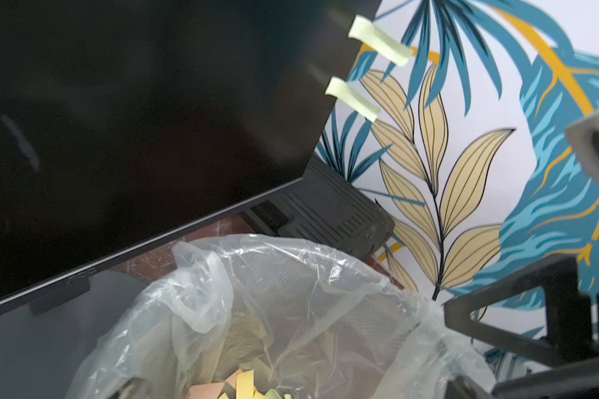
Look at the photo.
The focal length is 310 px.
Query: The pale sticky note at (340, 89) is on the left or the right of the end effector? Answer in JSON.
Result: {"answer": "right"}
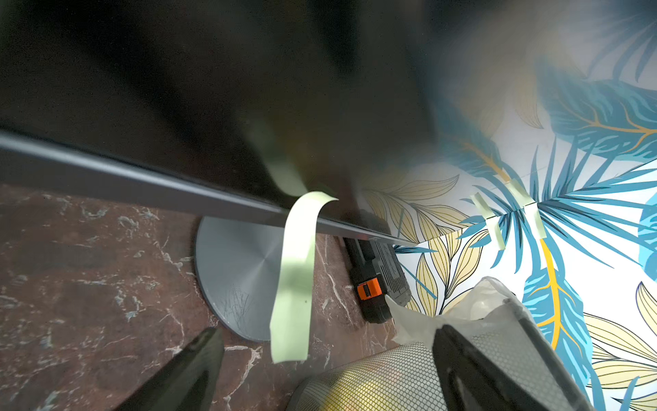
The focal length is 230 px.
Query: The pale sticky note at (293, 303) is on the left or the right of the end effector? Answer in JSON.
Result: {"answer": "left"}
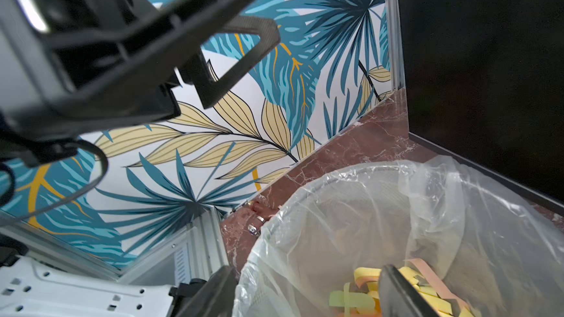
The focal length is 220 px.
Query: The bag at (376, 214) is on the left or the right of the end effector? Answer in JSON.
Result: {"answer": "right"}
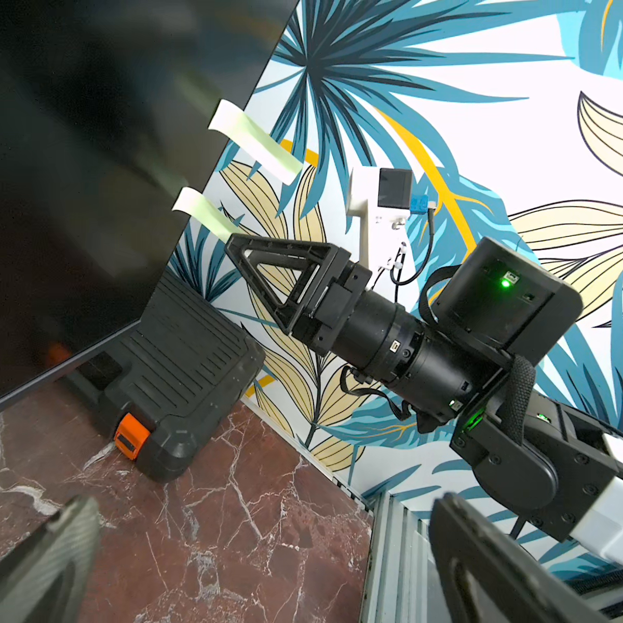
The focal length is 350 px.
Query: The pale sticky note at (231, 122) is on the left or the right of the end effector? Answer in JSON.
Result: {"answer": "left"}
